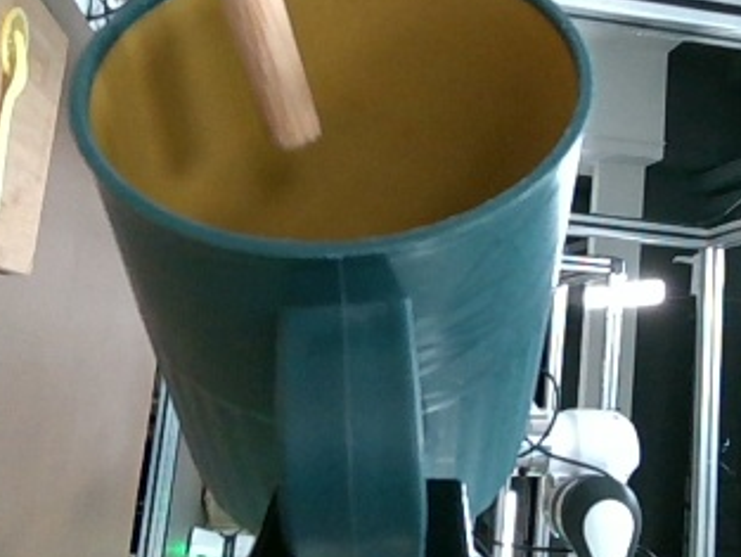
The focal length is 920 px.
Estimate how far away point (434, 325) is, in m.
0.131
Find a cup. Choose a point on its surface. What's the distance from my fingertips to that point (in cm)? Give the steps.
Where the fingertips would meet: at (368, 530), depth ≈ 16.4 cm
Cup: at (342, 292), depth ≈ 12.1 cm
Forward = object depth - fingertip depth = 12.1 - 16.4 = -4.3 cm
Right of the fingertips ≈ -0.1 cm
Down from the fingertips ≈ -4.8 cm
Distance = √(forward² + right² + down²) = √((-4.3)² + (-0.1)² + (-4.8)²) = 6.4 cm
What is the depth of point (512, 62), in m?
0.169
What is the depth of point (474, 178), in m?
0.187
